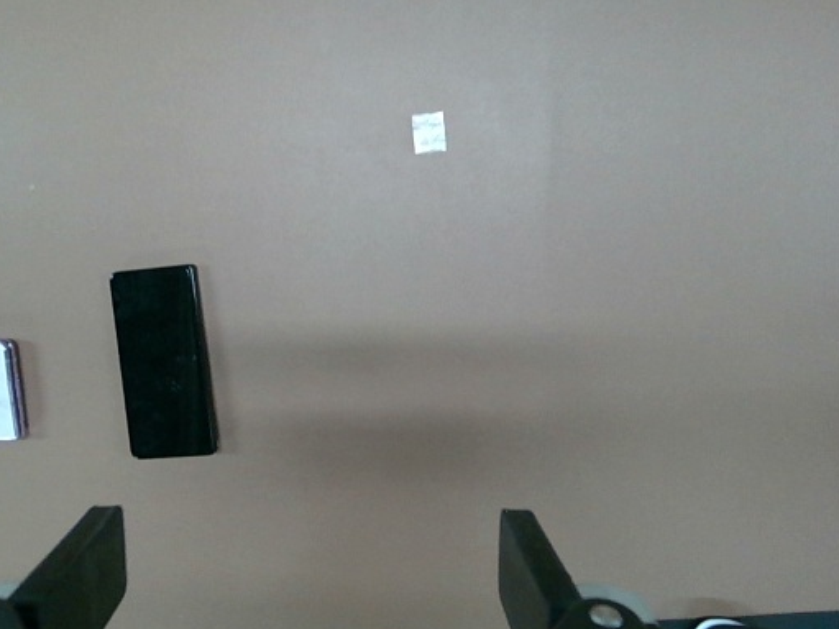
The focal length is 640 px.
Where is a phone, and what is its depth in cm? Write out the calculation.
Position in the image: (163, 358)
Edges: (152, 267), (175, 455)
Size in the image = √((175 - 152)² + (455 - 267)²) = 189 px
Physical size ≈ 15.6 cm
Depth = focal length · physical size / size in the image = 640 · 15.6 / 189 = 52.8 cm
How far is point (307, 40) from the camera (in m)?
0.49
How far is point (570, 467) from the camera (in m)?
0.51
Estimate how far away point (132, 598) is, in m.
0.55
